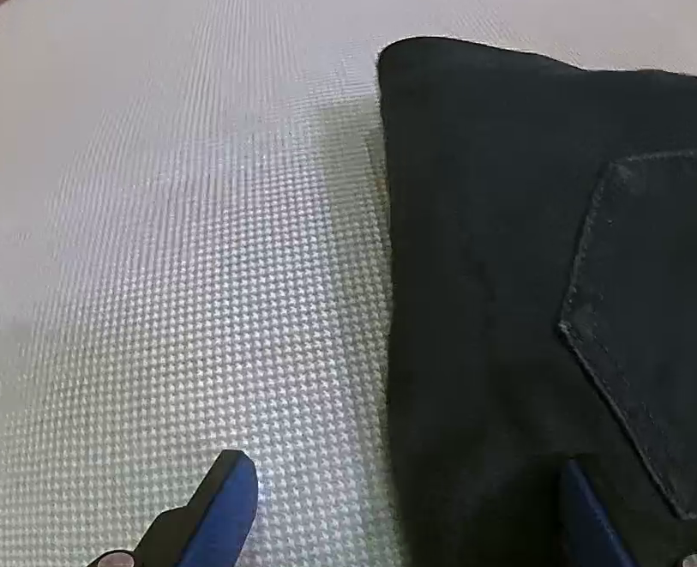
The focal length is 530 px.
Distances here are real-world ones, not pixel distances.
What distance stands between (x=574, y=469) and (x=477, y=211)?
0.247ft

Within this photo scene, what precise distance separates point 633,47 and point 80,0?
392 mm

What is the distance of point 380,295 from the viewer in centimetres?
17.1

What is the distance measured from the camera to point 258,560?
126 millimetres

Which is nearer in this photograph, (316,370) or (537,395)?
(537,395)

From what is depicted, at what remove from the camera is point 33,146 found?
0.754 feet

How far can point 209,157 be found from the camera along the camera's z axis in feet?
0.695

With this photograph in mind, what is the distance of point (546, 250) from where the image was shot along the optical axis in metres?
0.135

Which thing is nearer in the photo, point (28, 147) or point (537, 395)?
point (537, 395)

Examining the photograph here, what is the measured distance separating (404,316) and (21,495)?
135 millimetres

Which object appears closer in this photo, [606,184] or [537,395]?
[537,395]

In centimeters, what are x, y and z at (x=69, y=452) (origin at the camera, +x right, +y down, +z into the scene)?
(-8.9, 5.1, 14.4)

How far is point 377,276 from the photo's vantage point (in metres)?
0.175

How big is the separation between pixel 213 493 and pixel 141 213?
0.135 metres

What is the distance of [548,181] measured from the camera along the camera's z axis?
0.473 ft

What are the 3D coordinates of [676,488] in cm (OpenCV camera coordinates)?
(8.1, 5.1, 10.6)

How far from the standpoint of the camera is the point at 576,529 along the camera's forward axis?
0.090 meters

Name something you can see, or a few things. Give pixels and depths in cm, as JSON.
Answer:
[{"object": "grey woven mat", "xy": [77, 220], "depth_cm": 19.7}]
